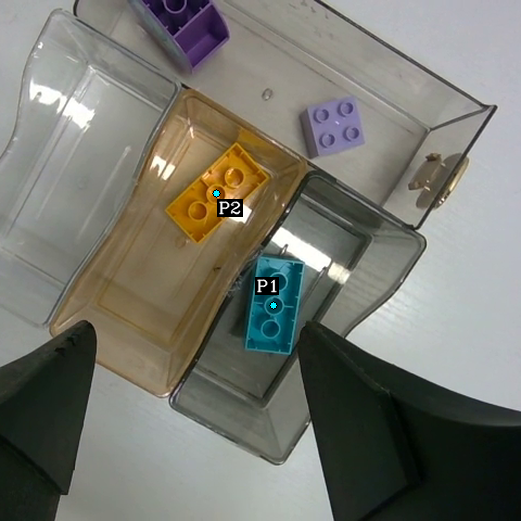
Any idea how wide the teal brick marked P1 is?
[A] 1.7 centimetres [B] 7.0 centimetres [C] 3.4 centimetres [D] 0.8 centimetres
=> [C]
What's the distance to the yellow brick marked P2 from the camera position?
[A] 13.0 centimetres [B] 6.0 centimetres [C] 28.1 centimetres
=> [C]
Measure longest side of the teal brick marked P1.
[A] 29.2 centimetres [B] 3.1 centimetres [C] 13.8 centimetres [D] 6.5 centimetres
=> [D]
